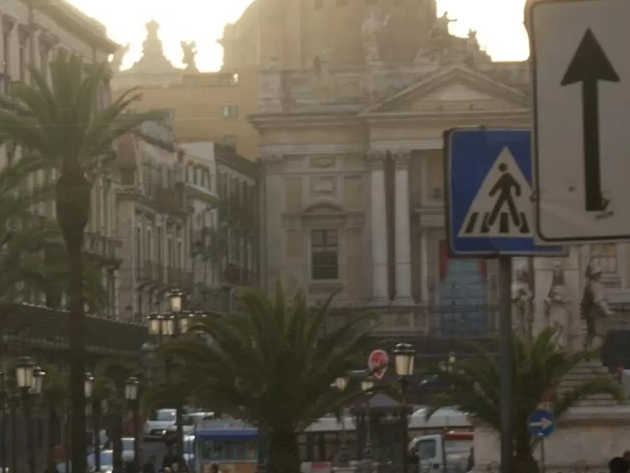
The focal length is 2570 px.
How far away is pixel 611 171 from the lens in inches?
302

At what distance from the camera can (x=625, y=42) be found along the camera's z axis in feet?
25.5

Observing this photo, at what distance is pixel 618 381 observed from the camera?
6181 cm

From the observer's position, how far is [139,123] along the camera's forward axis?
170ft

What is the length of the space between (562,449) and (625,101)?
58.7 m

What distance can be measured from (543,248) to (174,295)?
168 feet

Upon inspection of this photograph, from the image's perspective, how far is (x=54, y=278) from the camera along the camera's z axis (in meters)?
53.6

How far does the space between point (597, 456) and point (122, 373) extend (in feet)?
43.1

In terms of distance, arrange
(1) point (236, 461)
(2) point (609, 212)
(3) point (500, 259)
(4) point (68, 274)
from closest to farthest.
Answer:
(2) point (609, 212) < (3) point (500, 259) < (4) point (68, 274) < (1) point (236, 461)

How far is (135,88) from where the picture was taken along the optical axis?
50745 millimetres

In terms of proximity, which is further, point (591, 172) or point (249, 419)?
point (249, 419)

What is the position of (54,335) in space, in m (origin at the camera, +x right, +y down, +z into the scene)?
(-7.33, 2.76, 71.88)

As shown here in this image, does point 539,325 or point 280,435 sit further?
point 539,325

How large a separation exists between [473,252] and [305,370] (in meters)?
41.9

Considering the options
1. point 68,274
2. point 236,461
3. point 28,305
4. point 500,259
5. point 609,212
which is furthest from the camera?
point 236,461

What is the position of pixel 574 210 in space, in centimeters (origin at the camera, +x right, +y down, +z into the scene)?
(77, -8, 770)

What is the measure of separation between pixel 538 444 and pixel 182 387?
10.5m

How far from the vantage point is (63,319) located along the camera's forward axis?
72.9 metres

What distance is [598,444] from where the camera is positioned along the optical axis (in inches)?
2596

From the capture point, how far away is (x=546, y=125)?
25.8ft

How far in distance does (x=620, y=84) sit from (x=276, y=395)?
4561 centimetres

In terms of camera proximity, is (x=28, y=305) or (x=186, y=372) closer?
(x=186, y=372)

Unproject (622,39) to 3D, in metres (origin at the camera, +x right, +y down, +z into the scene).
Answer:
(0.92, -0.59, 7.79)
